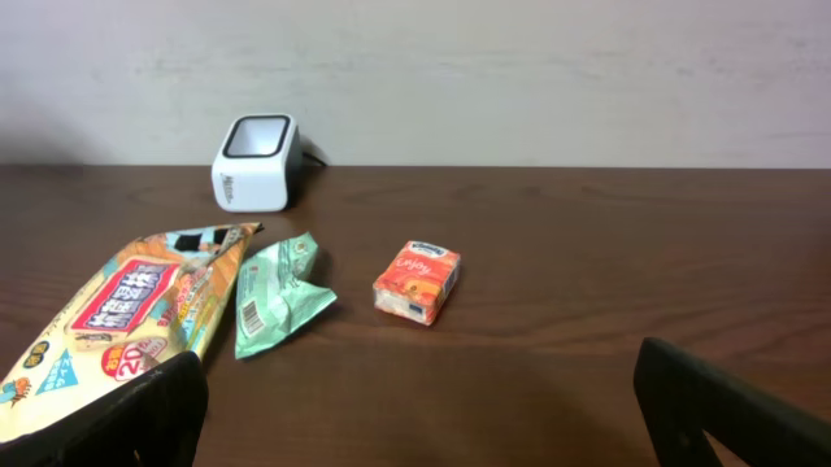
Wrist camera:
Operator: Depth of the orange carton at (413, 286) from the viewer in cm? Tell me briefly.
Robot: Roughly 33.1cm.
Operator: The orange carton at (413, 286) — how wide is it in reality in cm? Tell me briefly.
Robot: Something like 5.5cm.
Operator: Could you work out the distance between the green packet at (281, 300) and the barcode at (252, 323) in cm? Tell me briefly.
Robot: 2.7cm or so.
